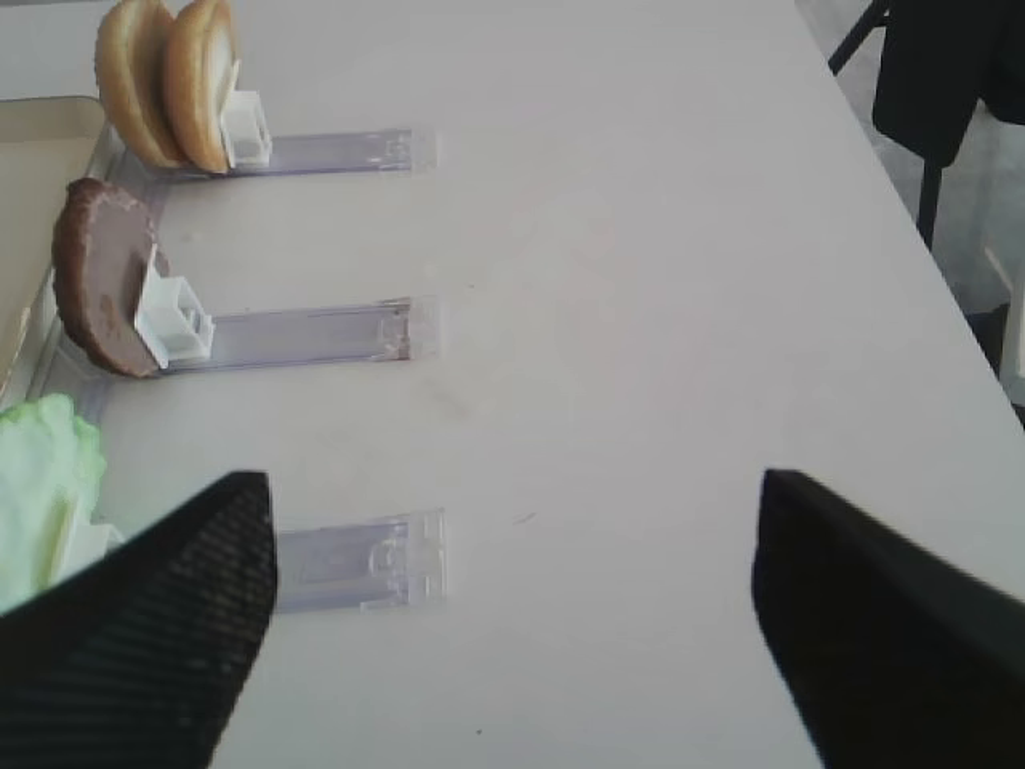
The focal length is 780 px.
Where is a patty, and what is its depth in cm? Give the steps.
Position in the image: (101, 298)
Opposite edges: (95, 178), (115, 371)
Size in the image = √((115 - 95)² + (371 - 178)²) = 194 px
True size ≈ 7.5 cm
Distance = focal length × true size / size in the image = 780 × 7.5 / 194 = 30.2 cm
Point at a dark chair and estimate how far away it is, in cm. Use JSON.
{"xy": [945, 82], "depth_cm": 101.1}
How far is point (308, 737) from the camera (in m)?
0.265
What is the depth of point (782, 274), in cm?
40.4
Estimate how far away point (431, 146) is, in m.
0.464
